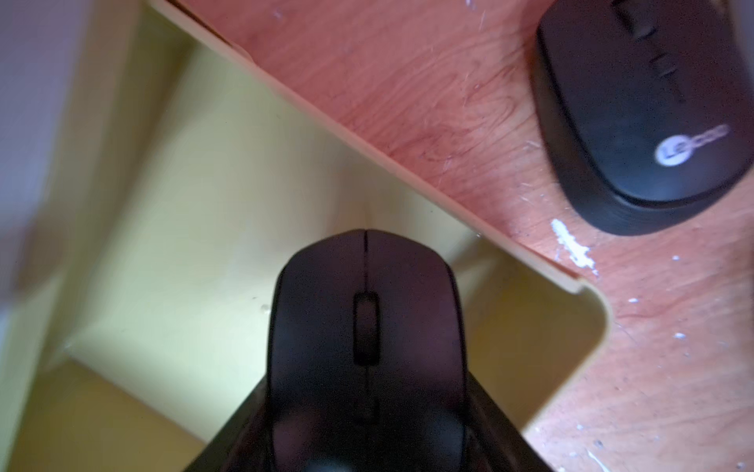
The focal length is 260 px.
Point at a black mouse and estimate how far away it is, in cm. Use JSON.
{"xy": [407, 395], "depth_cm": 6.4}
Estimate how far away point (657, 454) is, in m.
0.139
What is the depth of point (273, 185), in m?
0.137
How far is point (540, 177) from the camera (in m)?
0.125
